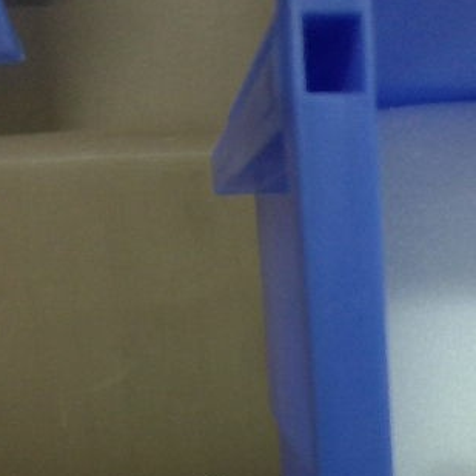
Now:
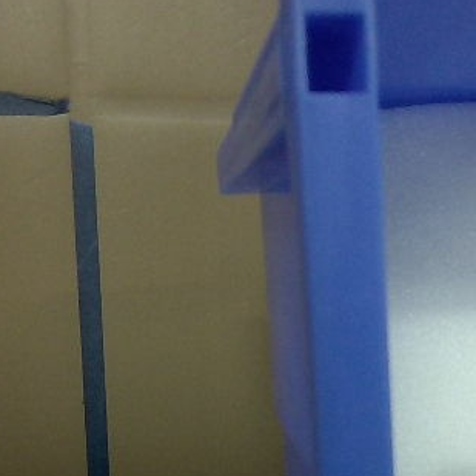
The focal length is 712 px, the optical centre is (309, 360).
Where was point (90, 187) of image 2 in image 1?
out of view
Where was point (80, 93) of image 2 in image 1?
out of view
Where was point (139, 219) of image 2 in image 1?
out of view
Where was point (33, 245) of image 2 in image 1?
out of view
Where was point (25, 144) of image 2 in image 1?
out of view
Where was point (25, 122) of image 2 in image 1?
out of view
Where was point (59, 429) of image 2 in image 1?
out of view
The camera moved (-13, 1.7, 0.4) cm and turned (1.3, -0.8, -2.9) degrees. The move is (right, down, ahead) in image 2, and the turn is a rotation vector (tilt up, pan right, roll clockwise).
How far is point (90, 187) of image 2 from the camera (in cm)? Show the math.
Same point in image 1: out of view, so can't triangulate
Depth by eye ≈ 32.3 cm
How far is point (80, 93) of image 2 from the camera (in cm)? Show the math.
Same point in image 1: out of view, so can't triangulate
Depth by eye ≈ 31.7 cm
